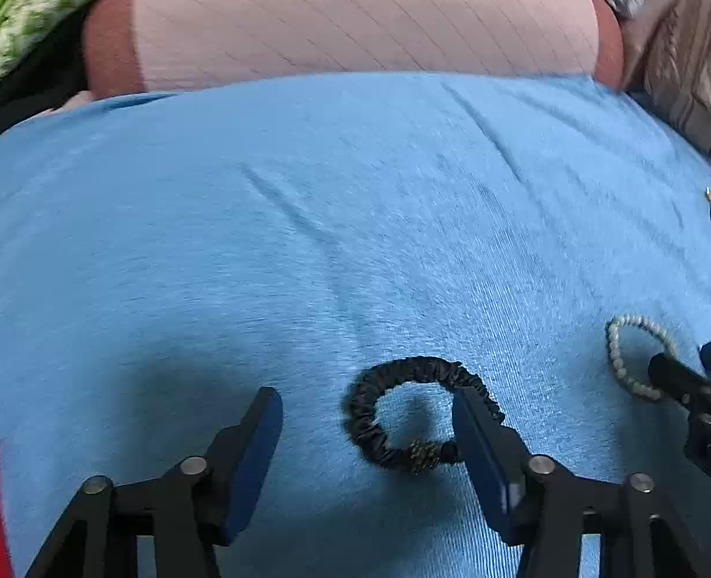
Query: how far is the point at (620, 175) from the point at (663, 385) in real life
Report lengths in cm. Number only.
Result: 20.5
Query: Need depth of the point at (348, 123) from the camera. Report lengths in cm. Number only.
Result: 26.0
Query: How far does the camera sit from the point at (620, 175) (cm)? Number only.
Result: 24.5
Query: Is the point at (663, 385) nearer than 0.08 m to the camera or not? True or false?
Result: false
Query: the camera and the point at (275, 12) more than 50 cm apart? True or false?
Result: false
